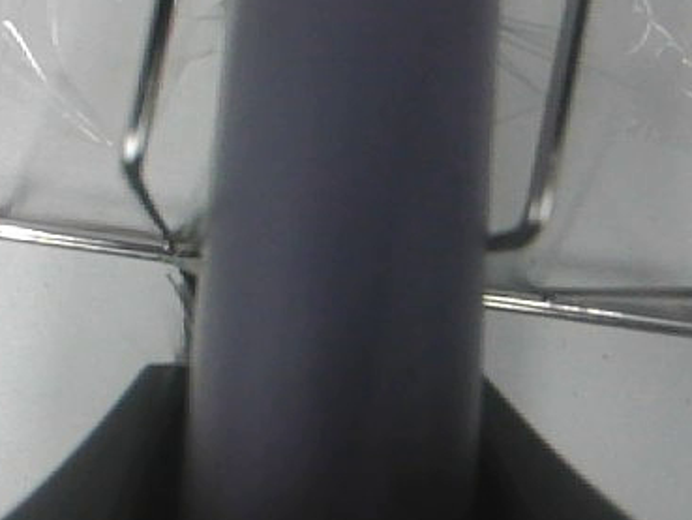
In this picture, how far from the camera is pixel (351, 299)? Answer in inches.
3.5 in

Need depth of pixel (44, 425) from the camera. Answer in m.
0.188 m

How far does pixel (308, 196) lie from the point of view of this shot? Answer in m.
0.090 m

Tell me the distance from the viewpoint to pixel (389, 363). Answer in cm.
8.9 cm

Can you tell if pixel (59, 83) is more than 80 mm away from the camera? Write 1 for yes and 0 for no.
1

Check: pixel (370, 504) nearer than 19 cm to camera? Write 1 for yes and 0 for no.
1

